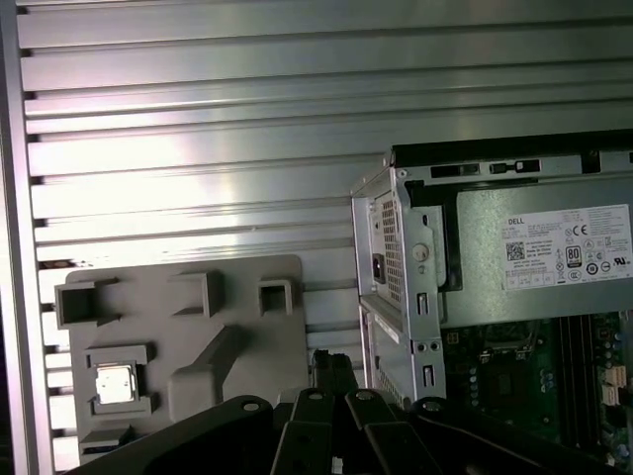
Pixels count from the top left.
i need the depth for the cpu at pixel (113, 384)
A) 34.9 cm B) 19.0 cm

A

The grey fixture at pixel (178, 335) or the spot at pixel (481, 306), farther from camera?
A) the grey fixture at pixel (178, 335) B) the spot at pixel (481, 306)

A

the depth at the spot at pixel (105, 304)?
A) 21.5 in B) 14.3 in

B

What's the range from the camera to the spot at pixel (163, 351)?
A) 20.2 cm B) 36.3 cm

B

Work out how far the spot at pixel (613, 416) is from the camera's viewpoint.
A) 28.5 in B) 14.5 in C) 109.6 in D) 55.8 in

B

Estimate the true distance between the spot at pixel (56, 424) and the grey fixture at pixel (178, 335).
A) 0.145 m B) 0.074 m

A

